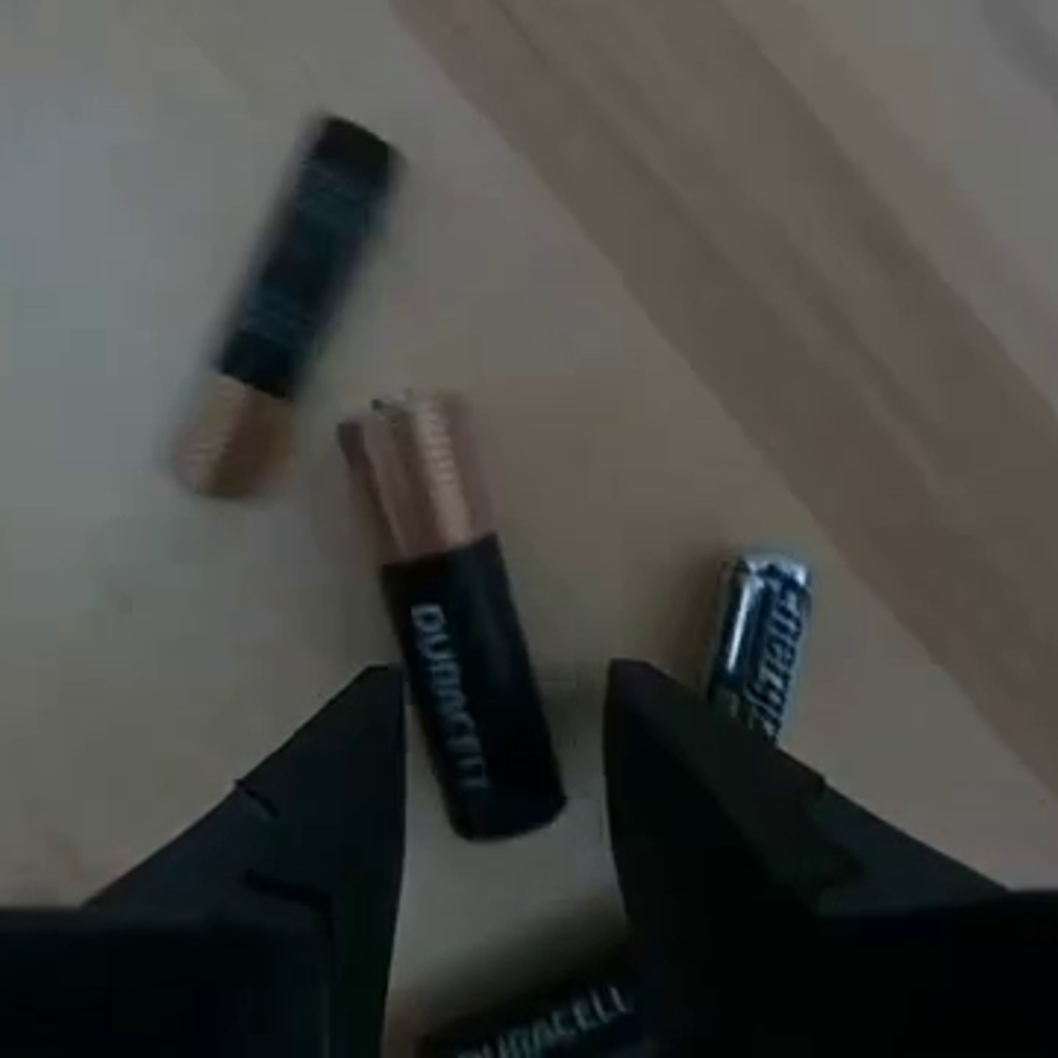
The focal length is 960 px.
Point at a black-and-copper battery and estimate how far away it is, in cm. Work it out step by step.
Pixel: (404, 442)
Edge pixels: (396, 400), (510, 835)
Apparent size = sqrt((510 - 396)**2 + (835 - 400)**2) = 450 px
Actual size ~ 5.0 cm
Depth = focal length * actual size / apparent size = 960 * 5.0 / 450 = 10.7 cm
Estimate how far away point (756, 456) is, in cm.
11.0
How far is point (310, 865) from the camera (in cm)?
6.2
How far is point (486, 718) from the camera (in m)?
0.107
